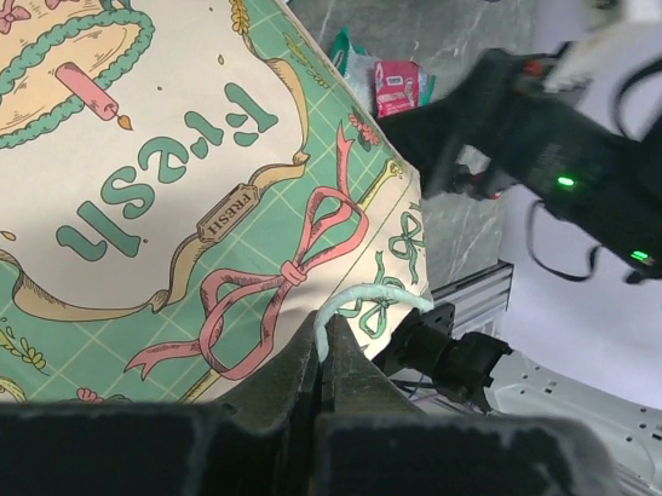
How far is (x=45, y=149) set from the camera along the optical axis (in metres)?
0.149

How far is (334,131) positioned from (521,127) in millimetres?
148

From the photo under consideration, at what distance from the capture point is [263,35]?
0.175 metres

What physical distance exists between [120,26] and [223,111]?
0.040 m

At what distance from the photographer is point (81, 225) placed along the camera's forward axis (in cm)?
15.4

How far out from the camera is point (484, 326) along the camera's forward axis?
2.727 feet

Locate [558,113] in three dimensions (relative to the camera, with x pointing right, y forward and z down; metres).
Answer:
(0.137, 0.281, -0.081)

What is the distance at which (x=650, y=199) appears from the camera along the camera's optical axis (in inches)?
9.97

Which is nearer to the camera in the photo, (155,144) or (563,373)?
(155,144)

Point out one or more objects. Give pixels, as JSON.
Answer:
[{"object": "thin string handle", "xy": [364, 292]}]

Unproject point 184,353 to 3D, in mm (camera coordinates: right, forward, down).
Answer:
(-51, 165, 37)

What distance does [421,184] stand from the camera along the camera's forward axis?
12.55 inches

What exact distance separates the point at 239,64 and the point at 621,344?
2.554 feet

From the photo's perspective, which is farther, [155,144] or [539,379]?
[539,379]

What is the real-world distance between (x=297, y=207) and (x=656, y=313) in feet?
2.368

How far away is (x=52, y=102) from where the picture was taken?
0.149 m

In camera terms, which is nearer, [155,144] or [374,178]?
[155,144]

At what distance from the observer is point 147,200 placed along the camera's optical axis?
0.159m
